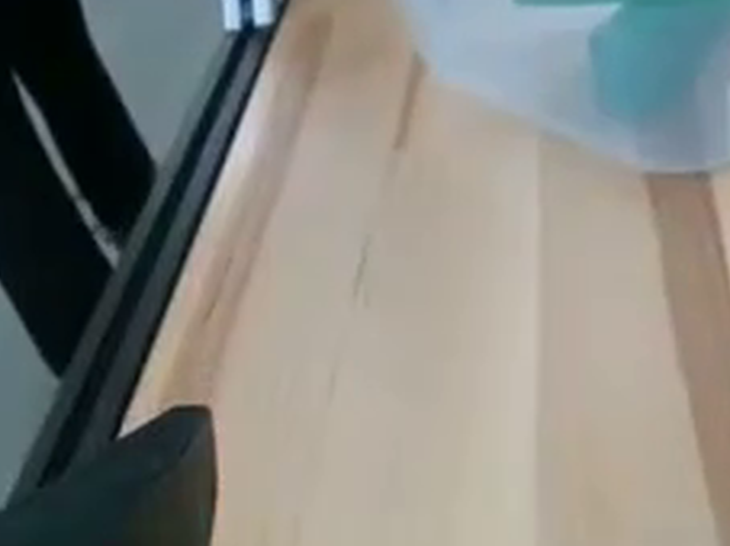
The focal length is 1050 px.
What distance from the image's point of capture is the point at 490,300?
0.813 feet

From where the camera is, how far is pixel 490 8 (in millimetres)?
283

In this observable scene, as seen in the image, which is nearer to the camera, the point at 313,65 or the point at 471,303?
the point at 471,303

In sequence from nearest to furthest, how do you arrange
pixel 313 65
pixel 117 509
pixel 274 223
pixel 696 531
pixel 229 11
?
pixel 117 509
pixel 696 531
pixel 274 223
pixel 313 65
pixel 229 11

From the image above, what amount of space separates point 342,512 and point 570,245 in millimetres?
90

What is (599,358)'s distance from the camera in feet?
0.741

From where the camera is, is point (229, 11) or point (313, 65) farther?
point (229, 11)

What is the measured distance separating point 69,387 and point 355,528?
92mm

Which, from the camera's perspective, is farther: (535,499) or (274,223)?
(274,223)

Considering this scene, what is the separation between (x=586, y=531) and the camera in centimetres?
19.4

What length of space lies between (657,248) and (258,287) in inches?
3.98

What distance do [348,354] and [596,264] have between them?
6.3cm

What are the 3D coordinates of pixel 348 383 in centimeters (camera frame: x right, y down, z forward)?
(-0.3, 2.5, 23.9)

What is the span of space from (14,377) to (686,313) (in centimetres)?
151.9

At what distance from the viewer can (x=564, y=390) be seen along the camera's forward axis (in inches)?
8.71

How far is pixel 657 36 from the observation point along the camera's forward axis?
245 millimetres

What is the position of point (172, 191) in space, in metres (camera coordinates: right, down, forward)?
(-0.058, -0.025, 0.317)

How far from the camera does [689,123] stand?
25.9cm

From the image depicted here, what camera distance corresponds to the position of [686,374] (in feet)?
0.709

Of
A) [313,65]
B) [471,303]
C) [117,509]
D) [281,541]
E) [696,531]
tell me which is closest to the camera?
[117,509]

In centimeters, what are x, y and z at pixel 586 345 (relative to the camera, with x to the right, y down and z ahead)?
(4.9, 1.6, 22.9)

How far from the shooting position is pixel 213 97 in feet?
1.172

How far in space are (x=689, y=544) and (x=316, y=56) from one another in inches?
8.99
